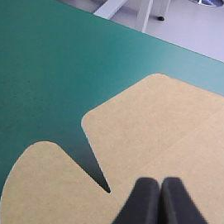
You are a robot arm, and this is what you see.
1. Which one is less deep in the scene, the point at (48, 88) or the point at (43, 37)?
The point at (48, 88)
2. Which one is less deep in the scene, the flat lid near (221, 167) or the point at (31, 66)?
The flat lid near (221, 167)
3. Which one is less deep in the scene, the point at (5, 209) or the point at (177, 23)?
The point at (5, 209)
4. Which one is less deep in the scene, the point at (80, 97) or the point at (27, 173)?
The point at (27, 173)
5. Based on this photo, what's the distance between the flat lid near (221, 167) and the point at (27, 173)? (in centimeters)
About 19.6 cm
